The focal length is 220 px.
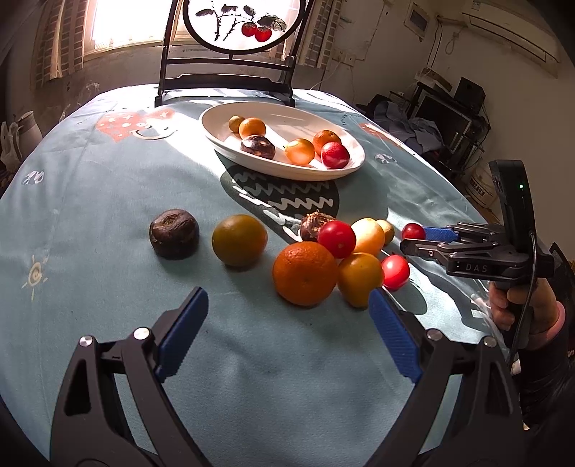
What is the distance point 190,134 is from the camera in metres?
0.295

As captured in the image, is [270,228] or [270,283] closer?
[270,283]

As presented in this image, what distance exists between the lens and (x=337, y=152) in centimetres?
27.4

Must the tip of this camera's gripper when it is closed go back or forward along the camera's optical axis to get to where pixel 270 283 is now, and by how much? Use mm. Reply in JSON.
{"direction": "forward", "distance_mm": 32}

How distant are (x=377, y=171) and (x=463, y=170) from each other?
119.0cm

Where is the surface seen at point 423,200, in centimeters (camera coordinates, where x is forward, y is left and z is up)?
(32.7, -23.4, 4.8)

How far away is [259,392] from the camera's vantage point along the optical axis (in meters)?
0.104

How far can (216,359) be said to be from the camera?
0.114 m

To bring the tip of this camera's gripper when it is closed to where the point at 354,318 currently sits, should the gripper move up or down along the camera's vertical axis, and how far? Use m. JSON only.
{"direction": "down", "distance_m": 0.035}

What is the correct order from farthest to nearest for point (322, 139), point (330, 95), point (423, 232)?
point (330, 95) → point (322, 139) → point (423, 232)

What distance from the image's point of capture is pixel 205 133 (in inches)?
9.32

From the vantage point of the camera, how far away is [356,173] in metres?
0.328

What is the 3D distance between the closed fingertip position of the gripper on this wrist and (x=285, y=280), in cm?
1.0

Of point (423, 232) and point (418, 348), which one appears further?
point (423, 232)

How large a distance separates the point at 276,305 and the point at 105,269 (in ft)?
0.455

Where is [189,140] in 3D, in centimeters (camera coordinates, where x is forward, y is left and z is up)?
(28.1, 14.2, 12.7)

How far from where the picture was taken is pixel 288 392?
0.108 metres

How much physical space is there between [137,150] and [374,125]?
0.633m

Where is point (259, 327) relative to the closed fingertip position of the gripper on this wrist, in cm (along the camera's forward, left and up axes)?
(0.6, 1.8, -3.1)

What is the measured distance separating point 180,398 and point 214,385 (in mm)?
24

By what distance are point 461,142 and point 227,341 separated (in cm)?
161.3

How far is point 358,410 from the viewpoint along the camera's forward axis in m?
0.101

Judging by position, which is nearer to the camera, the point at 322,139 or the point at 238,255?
the point at 238,255

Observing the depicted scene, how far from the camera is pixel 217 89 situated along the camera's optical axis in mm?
539

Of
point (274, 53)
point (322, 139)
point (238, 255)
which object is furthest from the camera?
point (274, 53)

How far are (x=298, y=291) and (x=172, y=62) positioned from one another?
1.878ft

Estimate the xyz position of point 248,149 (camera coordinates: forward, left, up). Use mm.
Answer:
(248, 47, 94)
